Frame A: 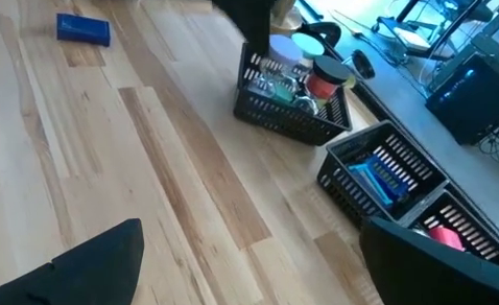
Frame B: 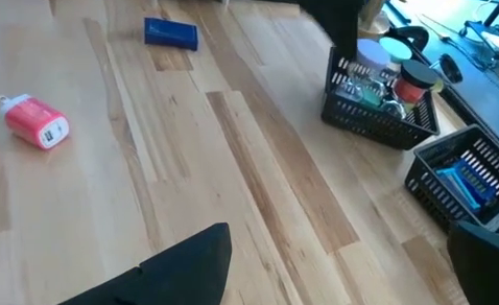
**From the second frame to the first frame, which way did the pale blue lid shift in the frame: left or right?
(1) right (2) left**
2

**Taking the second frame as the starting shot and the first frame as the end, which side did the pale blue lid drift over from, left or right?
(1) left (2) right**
2

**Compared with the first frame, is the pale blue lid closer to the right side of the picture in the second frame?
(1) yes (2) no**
1

